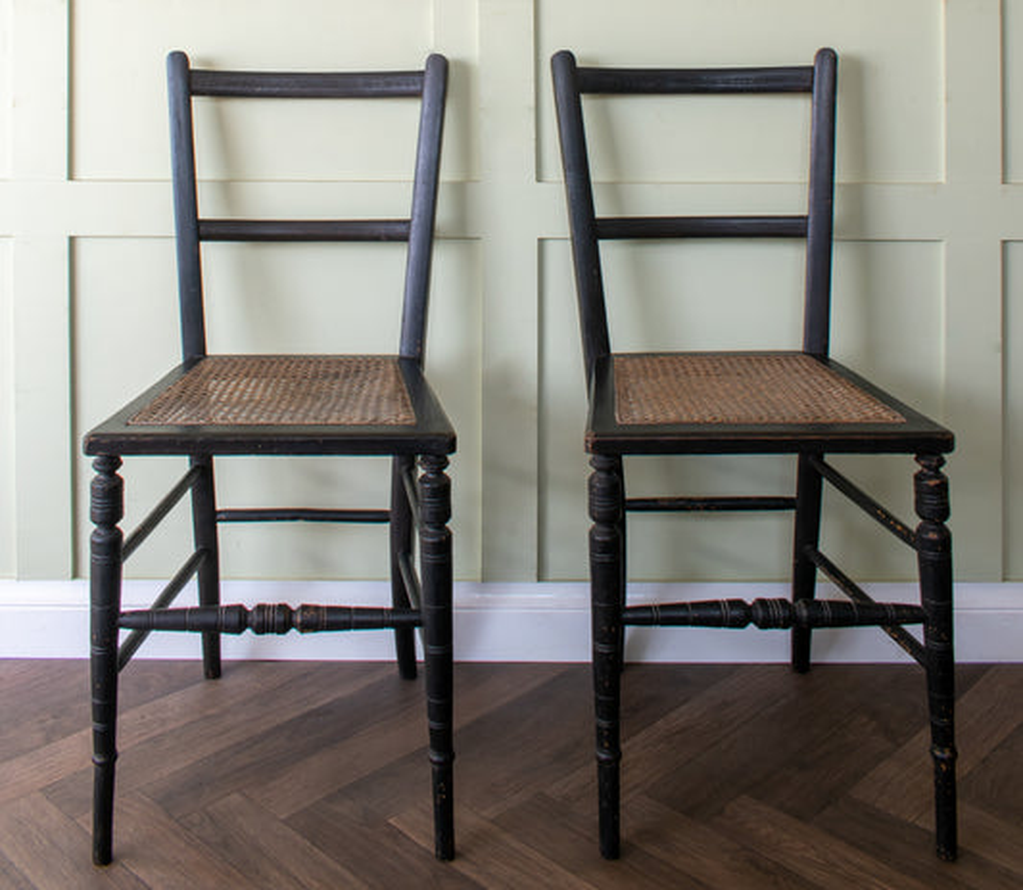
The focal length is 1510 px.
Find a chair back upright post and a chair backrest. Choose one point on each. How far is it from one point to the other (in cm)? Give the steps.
Chair back upright post: pixel (582, 211), depth ~ 189.5 cm
Chair backrest: pixel (693, 227), depth ~ 191.8 cm
Difference in the image plane ~ 14.3 cm
Depth difference = 191.8 - 189.5 = 2.3 cm
Total distance = sqrt(difference in the image plane**2 + depth difference**2) = sqrt(14.3**2 + 2.3**2) = 14.5 cm
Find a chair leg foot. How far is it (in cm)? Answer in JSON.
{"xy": [104, 647], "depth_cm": 161.3}
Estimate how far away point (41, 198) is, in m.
2.00
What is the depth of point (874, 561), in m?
2.09
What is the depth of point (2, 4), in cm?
198.8
